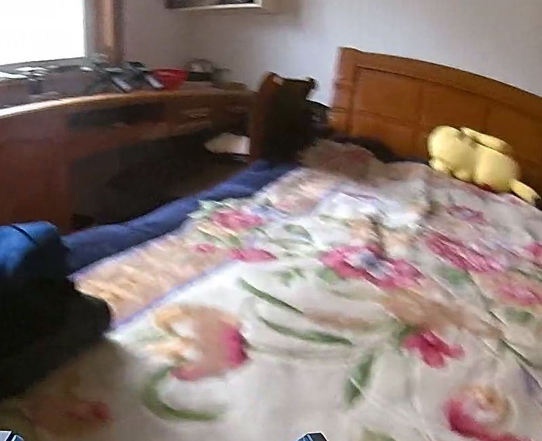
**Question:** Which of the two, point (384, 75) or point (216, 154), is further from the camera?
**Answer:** Point (384, 75).

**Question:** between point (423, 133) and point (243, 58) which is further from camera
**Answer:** Point (243, 58).

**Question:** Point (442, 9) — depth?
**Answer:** Approximately 157 cm.

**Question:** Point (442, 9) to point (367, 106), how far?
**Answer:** Approximately 60 cm.

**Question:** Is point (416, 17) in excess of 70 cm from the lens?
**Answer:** Yes.

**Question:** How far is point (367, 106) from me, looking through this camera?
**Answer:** Approximately 165 cm.

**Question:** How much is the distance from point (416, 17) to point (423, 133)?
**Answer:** Approximately 52 cm.

